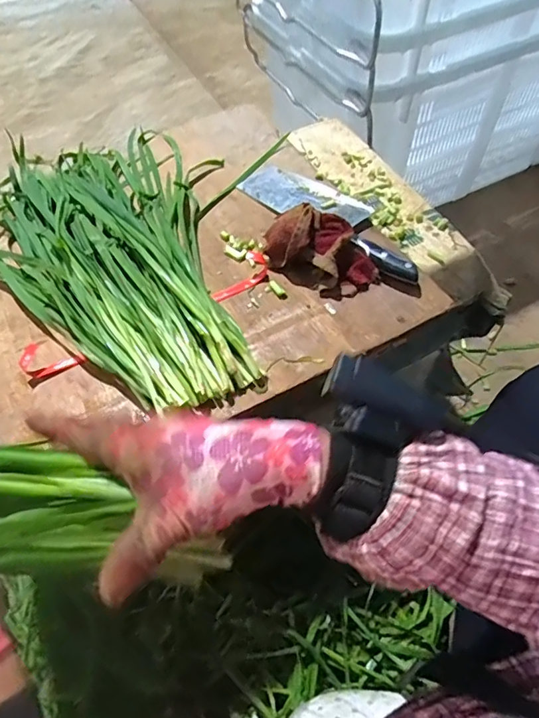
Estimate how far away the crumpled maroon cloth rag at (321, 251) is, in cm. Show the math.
Endpoints: (267, 230), (379, 280)
True size: about 13.8 cm
Size in pixels = sqrt((379 - 267)^2 + (280 - 230)^2) = 123 px
Focal length: about 490 px
Distance = focal length * true size / size in pixels = 490 * 13.8 / 123 = 55.0 cm
